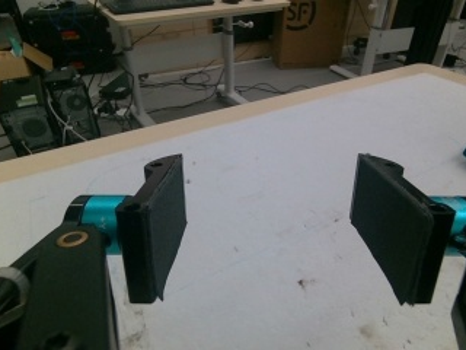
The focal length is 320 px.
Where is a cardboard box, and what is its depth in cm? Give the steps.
Pixel: (309, 25)
Endpoints: (274, 34), (344, 34)
Span in the image = 344 − 274 = 70 px
Actual span ≈ 55.0 cm
Distance = focal length × actual span ÷ span in the image = 320 × 55.0 ÷ 70 = 251.4 cm
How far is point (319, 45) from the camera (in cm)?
249.2
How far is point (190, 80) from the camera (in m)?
2.397
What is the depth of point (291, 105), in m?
0.500
